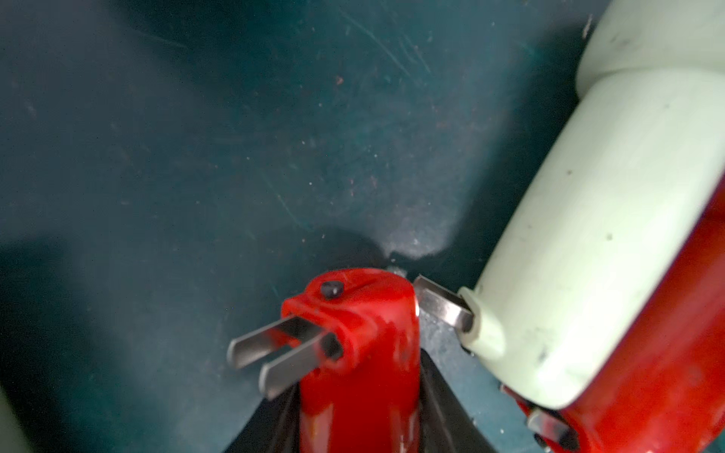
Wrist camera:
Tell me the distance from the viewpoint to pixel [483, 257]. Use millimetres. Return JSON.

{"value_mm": 97}

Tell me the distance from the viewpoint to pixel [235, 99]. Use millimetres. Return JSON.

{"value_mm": 84}

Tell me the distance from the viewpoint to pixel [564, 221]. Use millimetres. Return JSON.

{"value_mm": 68}

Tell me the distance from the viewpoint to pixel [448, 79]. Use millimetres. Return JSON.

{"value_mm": 89}

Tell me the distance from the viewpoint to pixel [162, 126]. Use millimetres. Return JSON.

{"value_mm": 84}

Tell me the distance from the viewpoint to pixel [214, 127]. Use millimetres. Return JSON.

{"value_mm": 85}

